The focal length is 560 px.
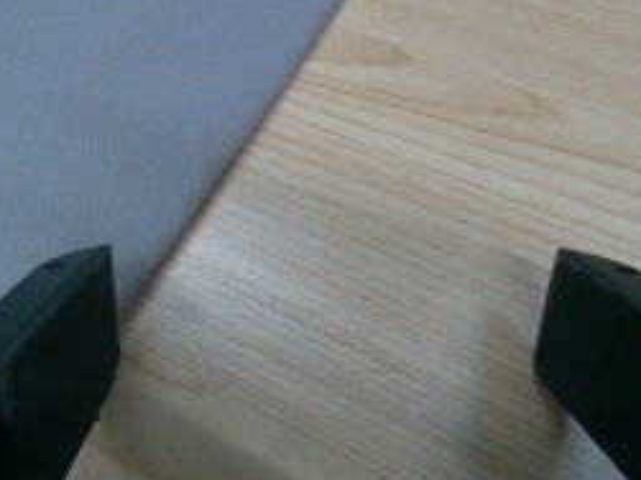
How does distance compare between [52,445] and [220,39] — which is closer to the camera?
[52,445]

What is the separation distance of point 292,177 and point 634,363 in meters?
0.07

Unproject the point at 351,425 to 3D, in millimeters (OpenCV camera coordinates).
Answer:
(5, 32, 97)

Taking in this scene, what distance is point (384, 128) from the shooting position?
0.13 m

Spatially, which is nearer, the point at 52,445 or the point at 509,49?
the point at 52,445

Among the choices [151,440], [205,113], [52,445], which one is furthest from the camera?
[205,113]

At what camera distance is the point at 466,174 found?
12.5 cm

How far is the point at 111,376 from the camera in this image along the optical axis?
9.5cm

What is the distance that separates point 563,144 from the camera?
131mm

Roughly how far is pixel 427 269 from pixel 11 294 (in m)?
0.08

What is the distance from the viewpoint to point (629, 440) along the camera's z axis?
0.07m

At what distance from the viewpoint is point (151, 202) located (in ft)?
0.38

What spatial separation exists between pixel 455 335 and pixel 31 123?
10.4cm

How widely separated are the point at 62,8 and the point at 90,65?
0.92 inches

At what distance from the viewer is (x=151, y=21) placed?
143mm

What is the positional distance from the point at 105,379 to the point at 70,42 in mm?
92

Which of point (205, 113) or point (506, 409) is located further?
point (205, 113)

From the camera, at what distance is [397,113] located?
0.437 ft

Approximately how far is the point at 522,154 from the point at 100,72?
0.10m

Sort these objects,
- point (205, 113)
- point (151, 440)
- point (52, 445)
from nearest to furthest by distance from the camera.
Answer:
point (52, 445) < point (151, 440) < point (205, 113)

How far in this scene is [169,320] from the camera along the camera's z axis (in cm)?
10.4

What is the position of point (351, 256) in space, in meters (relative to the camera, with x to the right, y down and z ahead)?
(0.006, 0.003, 0.113)

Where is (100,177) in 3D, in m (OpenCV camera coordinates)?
(-0.048, -0.014, 0.118)
